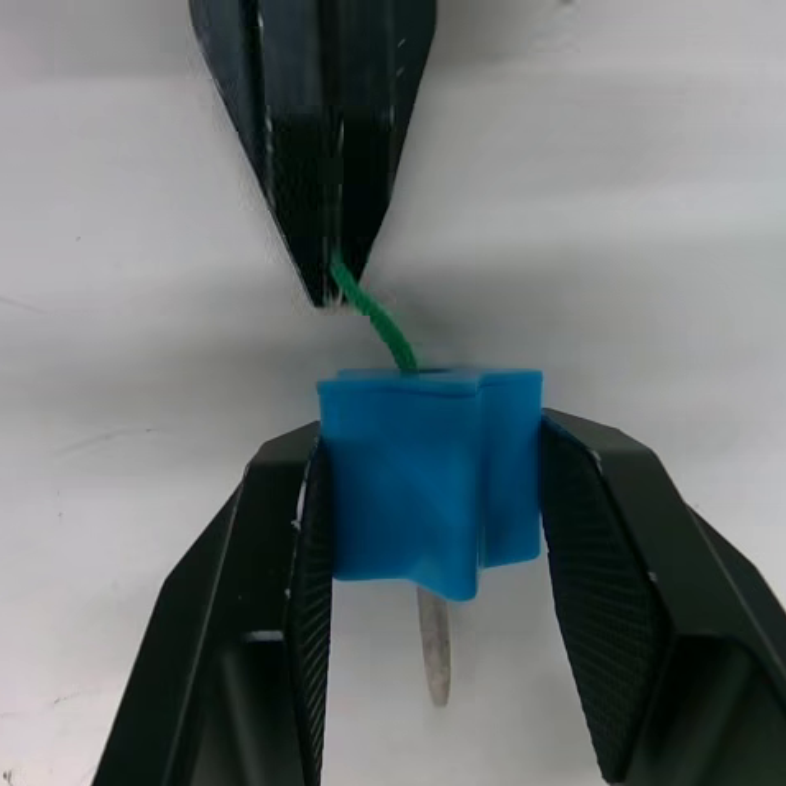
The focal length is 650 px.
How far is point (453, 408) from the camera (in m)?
0.09
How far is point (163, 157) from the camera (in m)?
0.11
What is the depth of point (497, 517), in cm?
9.1
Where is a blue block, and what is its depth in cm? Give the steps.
Location: (433, 451)
Edges: (430, 372), (430, 589)
Size in the image = 589 - 372 = 217 px
Actual size ~ 3.0 cm
Distance = focal length * actual size / size in the image = 650 * 3.0 / 217 = 9.0 cm
